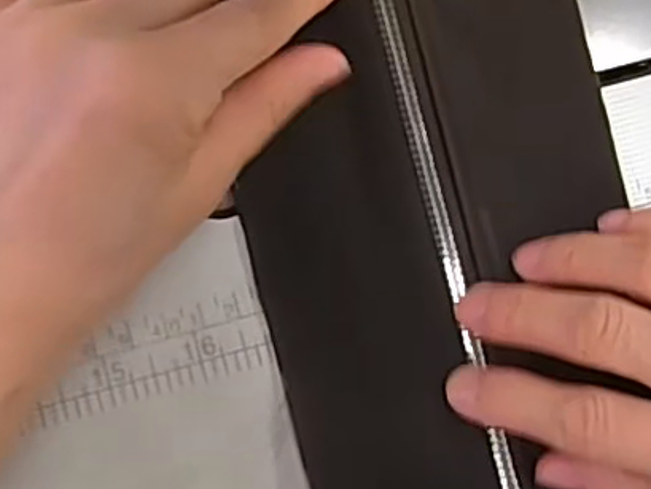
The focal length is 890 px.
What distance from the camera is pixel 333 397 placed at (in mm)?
265

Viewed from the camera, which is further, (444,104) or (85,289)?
(444,104)

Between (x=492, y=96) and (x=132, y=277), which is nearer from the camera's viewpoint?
(x=132, y=277)

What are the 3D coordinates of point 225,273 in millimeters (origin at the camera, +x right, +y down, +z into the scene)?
(-28, 8, 269)

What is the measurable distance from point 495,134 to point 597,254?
0.161ft

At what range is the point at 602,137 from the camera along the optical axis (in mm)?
260

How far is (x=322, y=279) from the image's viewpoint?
268mm

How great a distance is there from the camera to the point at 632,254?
0.228 m

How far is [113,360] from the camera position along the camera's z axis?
0.884 feet

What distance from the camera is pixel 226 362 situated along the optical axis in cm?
26.8

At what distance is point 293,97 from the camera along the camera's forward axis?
252 mm

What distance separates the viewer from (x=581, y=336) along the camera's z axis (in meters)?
0.224

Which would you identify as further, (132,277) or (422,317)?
(422,317)

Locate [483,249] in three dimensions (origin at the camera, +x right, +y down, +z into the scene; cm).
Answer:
(4.7, 0.1, 26.1)

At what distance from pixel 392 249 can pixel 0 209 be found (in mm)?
103

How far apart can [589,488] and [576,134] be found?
0.103m

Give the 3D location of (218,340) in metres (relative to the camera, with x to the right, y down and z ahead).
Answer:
(-0.029, 0.027, 0.268)

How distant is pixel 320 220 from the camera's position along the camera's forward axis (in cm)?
26.8

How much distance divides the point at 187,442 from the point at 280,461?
27mm

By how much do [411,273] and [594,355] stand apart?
0.208 feet

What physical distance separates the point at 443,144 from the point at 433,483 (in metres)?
0.098
